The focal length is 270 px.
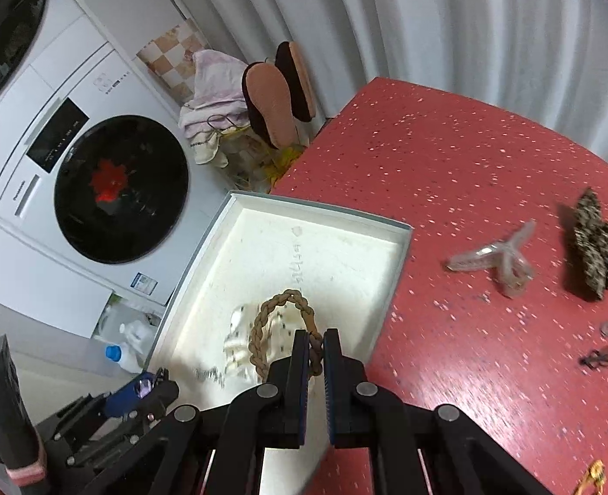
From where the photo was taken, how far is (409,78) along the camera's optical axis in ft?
1.642

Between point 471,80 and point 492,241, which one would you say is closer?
point 492,241

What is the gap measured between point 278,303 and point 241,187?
3.579 feet

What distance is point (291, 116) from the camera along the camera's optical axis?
58.8 centimetres

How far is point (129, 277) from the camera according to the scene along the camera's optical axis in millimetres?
825

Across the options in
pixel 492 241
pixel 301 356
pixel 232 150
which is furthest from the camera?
pixel 232 150

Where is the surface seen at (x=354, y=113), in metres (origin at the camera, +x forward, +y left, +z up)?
(0.357, -0.072, 0.201)

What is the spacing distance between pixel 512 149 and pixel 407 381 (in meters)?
0.306

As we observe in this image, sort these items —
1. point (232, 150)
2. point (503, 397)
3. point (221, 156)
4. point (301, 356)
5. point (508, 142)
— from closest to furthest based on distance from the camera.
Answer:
point (301, 356), point (503, 397), point (508, 142), point (221, 156), point (232, 150)

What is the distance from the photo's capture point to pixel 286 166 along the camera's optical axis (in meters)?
1.046

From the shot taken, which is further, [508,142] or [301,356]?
[508,142]

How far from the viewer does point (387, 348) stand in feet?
0.668

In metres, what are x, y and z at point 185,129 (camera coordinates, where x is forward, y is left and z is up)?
(0.588, 0.302, 0.306)

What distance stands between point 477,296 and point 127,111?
0.915m

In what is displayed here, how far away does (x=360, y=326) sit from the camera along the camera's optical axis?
0.216 m

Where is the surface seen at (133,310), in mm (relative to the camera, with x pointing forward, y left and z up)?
(908, 701, -240)

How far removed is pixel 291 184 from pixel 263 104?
0.326m

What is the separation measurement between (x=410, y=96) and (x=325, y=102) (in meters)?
0.475

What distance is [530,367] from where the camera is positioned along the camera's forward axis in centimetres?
14.7

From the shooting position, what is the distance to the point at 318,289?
24.4 centimetres

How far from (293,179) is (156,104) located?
2.223ft

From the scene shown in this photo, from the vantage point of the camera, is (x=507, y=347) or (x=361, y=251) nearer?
(x=507, y=347)

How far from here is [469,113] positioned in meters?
0.295
